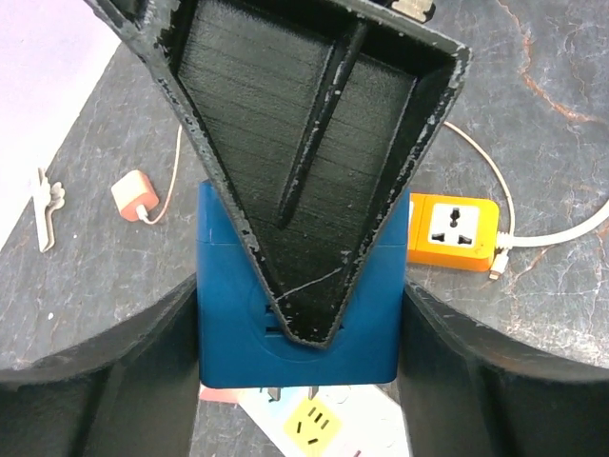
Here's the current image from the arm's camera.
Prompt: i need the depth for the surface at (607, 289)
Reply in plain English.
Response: The surface at (607, 289) appears at a camera distance of 288 mm.

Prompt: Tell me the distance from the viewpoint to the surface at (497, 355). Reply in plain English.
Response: The surface at (497, 355) has a depth from the camera of 76 mm.

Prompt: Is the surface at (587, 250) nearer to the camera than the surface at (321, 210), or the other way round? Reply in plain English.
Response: Of the surface at (321, 210) and the surface at (587, 250), the one in front from the camera's view is the surface at (321, 210).

